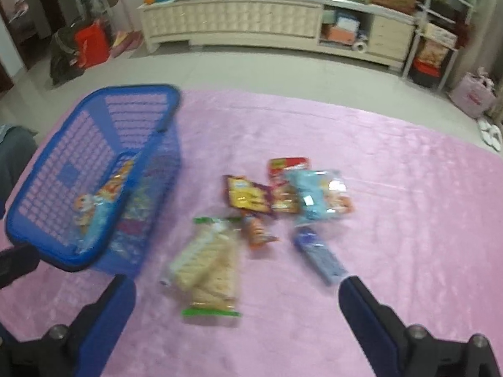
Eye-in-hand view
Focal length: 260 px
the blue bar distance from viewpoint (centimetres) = 28
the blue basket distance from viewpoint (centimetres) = 26
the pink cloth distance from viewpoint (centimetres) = 29
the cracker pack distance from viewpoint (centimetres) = 27
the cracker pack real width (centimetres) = 8
